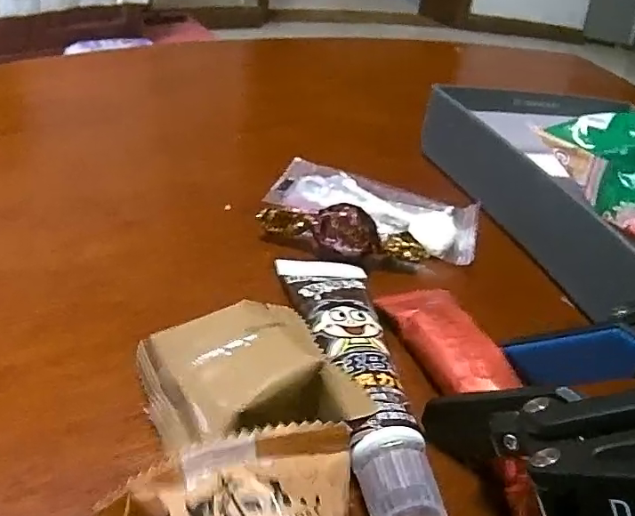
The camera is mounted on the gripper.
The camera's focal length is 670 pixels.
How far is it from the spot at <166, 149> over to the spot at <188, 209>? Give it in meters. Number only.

0.075

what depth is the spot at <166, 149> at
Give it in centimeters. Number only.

38.5

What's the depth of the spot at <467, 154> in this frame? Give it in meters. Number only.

0.375

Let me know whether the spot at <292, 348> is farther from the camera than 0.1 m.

Yes.

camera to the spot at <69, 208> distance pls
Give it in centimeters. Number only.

31.9

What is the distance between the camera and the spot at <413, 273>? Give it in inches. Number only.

12.1

